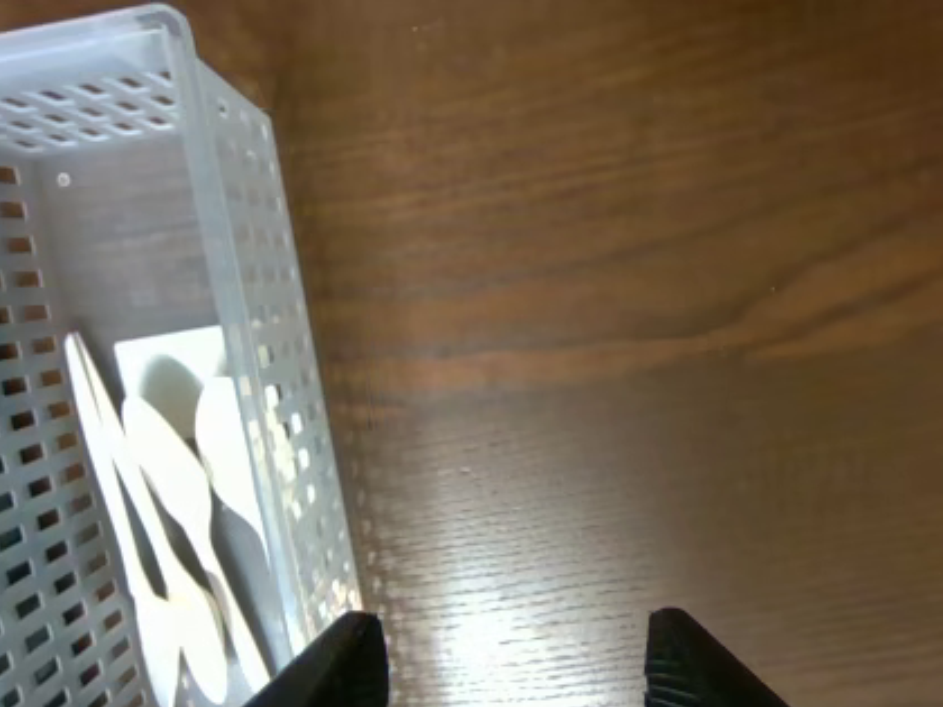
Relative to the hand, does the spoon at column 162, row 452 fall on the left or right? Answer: Left, as far as I can tell.
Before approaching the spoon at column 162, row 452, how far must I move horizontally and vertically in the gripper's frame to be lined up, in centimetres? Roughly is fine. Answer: Go 14 cm left and 7 cm down.
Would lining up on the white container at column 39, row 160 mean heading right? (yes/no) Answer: no
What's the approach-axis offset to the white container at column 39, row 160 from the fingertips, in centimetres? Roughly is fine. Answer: I'd say 23 cm.
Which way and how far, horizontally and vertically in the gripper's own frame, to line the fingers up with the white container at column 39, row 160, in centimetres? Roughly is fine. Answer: You'd move 19 cm left and 4 cm up.
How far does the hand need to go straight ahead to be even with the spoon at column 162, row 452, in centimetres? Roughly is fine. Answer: Roughly 19 cm ahead of the tips.
